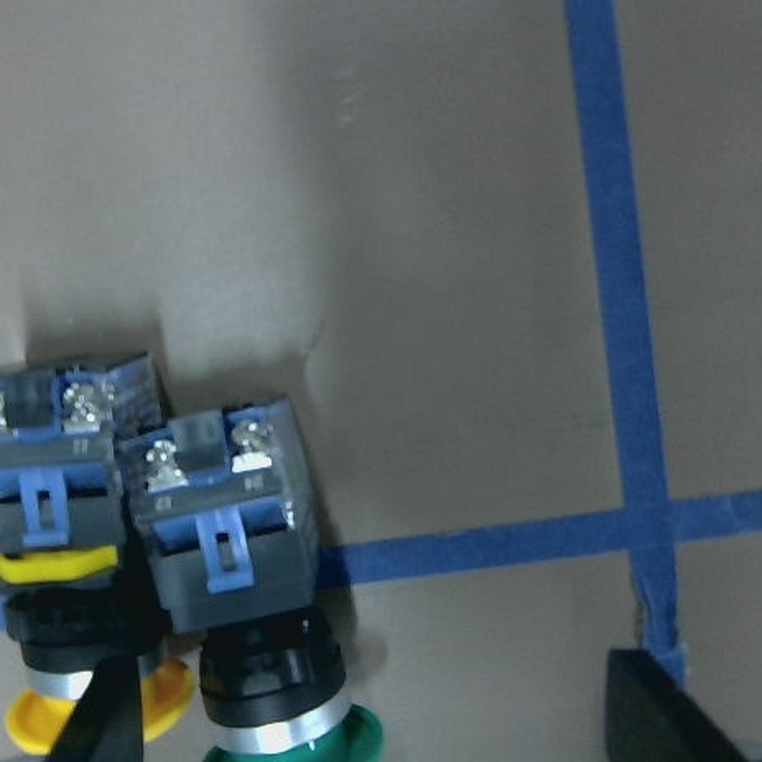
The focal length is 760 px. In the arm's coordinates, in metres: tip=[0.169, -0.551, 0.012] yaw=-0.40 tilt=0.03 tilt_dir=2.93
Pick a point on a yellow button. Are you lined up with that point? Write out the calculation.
Yellow button: pixel (41, 463)
Where the gripper would land: (362, 627)
Gap right in the image ≈ -0.059 m
Gap up in the image ≈ 0.050 m
Image right, in the arm's axes = (cos(yaw), sin(yaw)) = (cos(-0.40), sin(-0.40)) = (0.921, -0.389)
Image up, in the arm's axes = (-sin(yaw), cos(yaw)) = (0.389, 0.921)
Move = gap right × image right + gap up × image up = -0.059 × (0.921, -0.389) + 0.050 × (0.389, 0.921) = (-0.035, 0.069) m
Goal = tip + move = (0.169, -0.551) + (-0.035, 0.069) = (0.134, -0.482) m
Length of the move = √((-0.035)² + 0.069²) = 0.077 m
Lined up (within 0.02 m)? 0.077 ≥ 0.02, so no
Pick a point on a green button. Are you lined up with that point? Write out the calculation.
Green button: pixel (255, 562)
Where the gripper would land: (362, 627)
Gap right in the image ≈ -0.021 m
Gap up in the image ≈ 0.029 m
Image right, in the arm's axes = (cos(yaw), sin(yaw)) = (cos(-0.40), sin(-0.40)) = (0.921, -0.389)
Image up, in the arm's axes = (-sin(yaw), cos(yaw)) = (0.389, 0.921)
Move = gap right × image right + gap up × image up = -0.021 × (0.921, -0.389) + 0.029 × (0.389, 0.921) = (-0.008, 0.035) m
Goal = tip + move = (0.169, -0.551) + (-0.008, 0.035) = (0.161, -0.516) m
Length of the move = √((-0.008)² + 0.035²) = 0.036 m
Lined up (within 0.02 m)? 0.036 ≥ 0.02, so no
